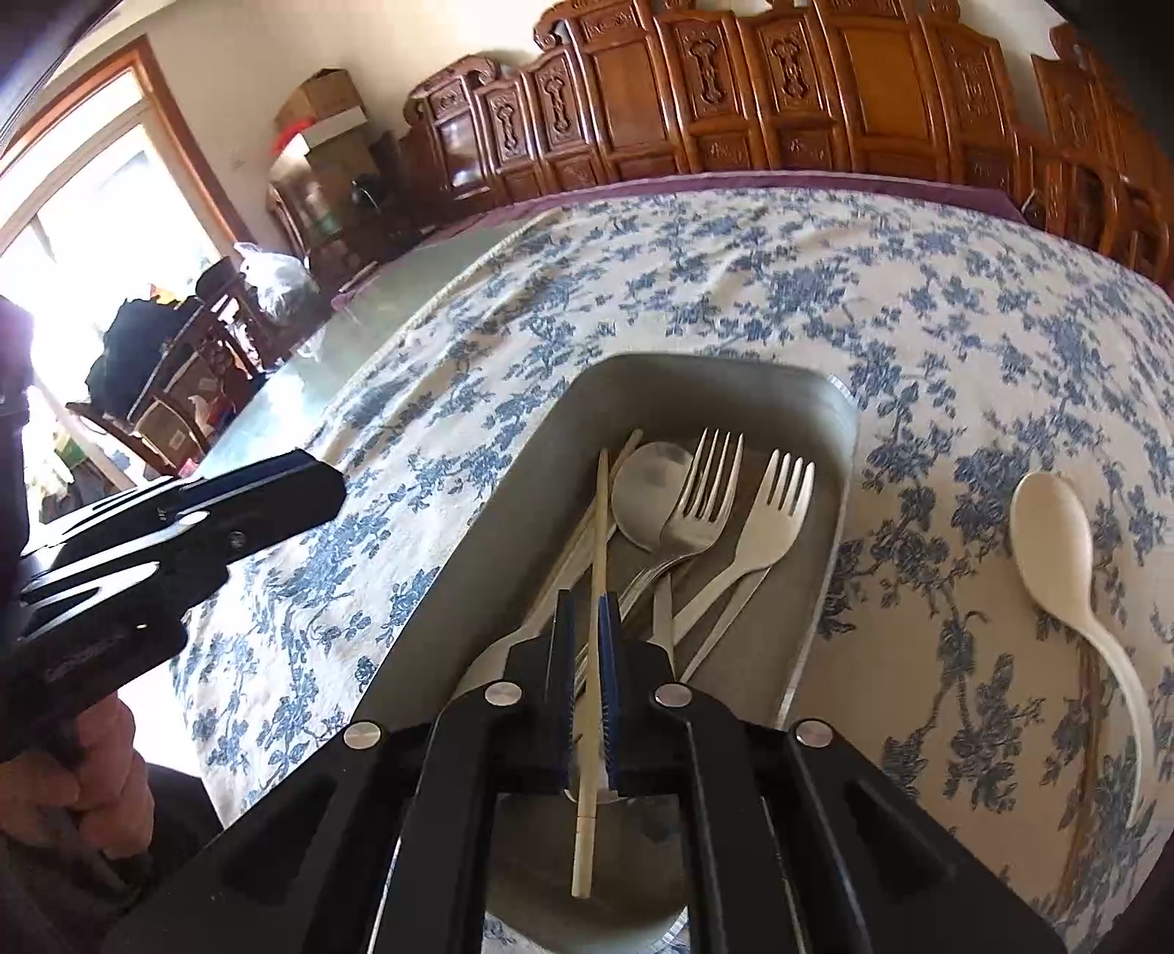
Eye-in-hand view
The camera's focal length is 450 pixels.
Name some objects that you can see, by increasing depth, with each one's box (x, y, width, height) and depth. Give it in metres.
1. white plastic fork: [674, 450, 140, 228], 0.169 m
2. gray metal tray: [356, 354, 502, 600], 0.172 m
3. silver metal fork: [576, 430, 167, 261], 0.185 m
4. silver metal spoon: [612, 442, 81, 229], 0.194 m
5. carved wooden chair: [266, 185, 44, 84], 1.286 m
6. clear plastic bag: [235, 243, 84, 83], 1.382 m

